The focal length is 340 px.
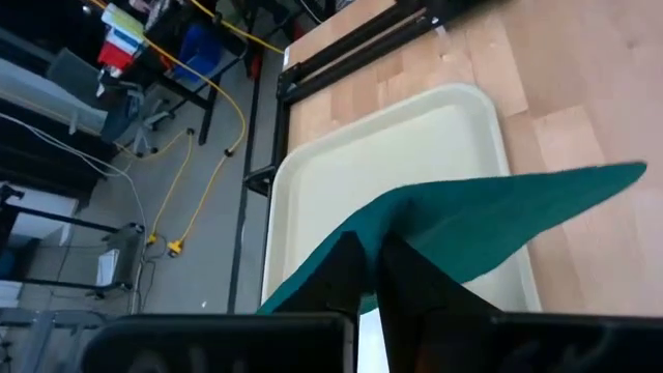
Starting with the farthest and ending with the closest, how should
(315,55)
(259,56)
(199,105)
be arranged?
(199,105), (259,56), (315,55)

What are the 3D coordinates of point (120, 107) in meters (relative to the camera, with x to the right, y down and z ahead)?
(-2.404, -0.937, 3.742)

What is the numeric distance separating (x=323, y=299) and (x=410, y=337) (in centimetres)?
2.1

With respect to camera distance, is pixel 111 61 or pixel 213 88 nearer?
pixel 111 61

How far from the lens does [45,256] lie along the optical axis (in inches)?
160.93

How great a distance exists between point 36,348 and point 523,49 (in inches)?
131.29

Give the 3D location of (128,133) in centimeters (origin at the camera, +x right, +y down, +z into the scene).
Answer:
(-258.2, -72.1, 418.6)

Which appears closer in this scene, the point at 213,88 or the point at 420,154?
the point at 420,154

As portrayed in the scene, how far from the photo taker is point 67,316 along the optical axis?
2763mm

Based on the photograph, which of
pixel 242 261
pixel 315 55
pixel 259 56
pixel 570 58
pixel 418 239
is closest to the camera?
pixel 418 239

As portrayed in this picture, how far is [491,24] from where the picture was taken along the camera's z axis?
430mm

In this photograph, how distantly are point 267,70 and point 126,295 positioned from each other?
2.280 meters

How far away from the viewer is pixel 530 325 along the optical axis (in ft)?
0.113

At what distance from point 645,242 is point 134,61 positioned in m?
2.615

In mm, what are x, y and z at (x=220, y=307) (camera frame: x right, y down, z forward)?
(-700, 717, 2051)

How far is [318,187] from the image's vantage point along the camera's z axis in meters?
0.526

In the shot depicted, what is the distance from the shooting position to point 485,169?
1.197 ft

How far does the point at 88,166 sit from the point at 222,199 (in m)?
3.114

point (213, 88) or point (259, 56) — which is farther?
point (213, 88)

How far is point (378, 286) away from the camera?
95 mm

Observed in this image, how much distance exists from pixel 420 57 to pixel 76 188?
5.314 m

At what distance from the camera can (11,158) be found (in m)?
3.916

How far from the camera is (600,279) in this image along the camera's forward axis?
0.276 metres
